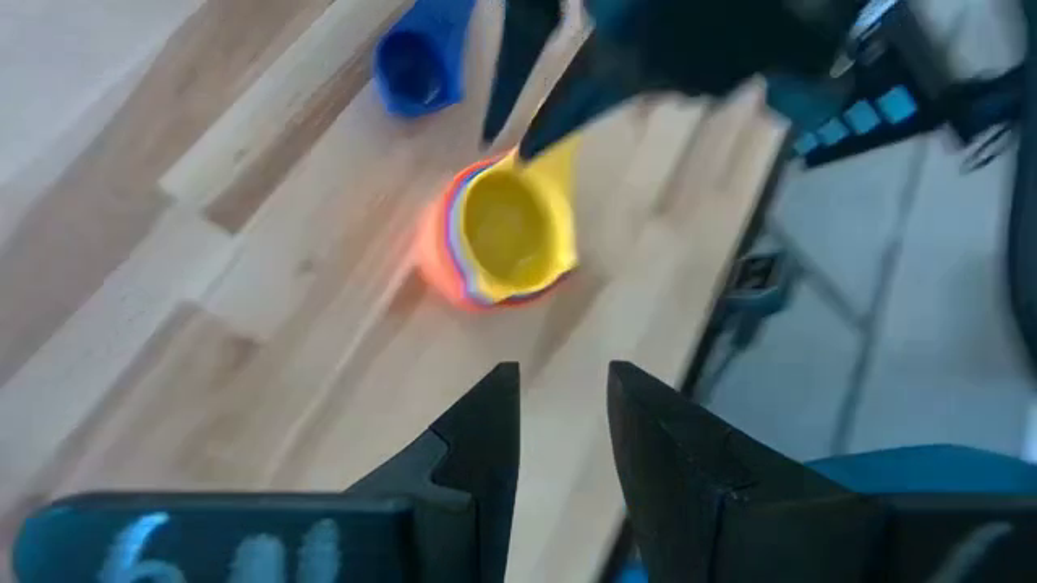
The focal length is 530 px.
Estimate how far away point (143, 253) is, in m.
0.261
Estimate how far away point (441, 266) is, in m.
0.290
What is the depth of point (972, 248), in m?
2.604
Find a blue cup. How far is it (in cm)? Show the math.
Pixel: (418, 51)
Edge pixels: (374, 51), (463, 61)
Size in the image = sqrt((463 - 374)^2 + (61 - 51)^2) = 90 px
True size: about 5.5 cm
Depth = focal length * true size / size in the image = 530 * 5.5 / 90 = 32.4 cm
